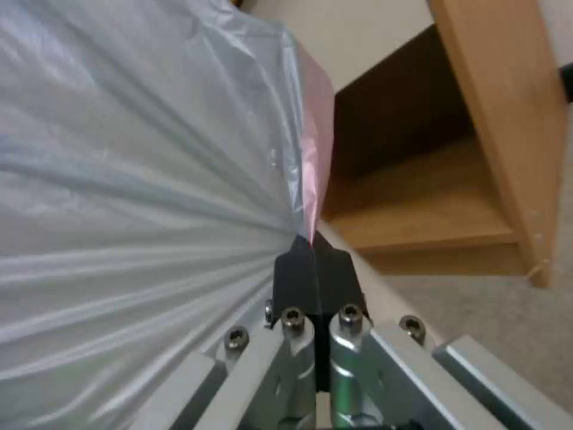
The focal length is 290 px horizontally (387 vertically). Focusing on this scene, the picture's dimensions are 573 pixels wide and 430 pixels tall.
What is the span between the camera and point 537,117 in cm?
40.8

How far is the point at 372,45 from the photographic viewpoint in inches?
13.18

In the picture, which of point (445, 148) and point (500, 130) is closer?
point (500, 130)

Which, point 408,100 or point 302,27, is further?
point 408,100

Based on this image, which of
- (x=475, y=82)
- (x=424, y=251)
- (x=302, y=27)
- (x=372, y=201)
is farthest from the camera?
(x=372, y=201)

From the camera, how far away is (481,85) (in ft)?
1.000

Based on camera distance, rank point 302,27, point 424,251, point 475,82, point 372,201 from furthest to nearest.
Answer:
point 372,201
point 424,251
point 302,27
point 475,82

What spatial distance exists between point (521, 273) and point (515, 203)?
0.091m

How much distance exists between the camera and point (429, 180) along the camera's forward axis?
1.696 ft

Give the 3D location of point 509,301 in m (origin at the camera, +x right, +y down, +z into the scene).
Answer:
(0.289, 0.084, 0.374)

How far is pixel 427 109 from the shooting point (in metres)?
0.650

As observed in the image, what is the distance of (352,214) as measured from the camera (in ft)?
2.047

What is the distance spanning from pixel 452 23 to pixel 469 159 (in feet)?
0.839

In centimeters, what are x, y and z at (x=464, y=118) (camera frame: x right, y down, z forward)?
(34.3, -14.0, 56.0)

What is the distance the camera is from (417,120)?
68.0 centimetres

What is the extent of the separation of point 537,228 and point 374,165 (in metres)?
0.355

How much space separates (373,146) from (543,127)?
0.373m

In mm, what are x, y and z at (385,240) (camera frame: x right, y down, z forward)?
(171, 32, 504)

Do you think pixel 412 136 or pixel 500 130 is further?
pixel 412 136

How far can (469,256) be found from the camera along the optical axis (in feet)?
1.378

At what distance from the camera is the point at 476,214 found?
40.5 centimetres

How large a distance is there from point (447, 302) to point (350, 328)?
0.413 m

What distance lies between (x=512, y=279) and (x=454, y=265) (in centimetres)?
7.3
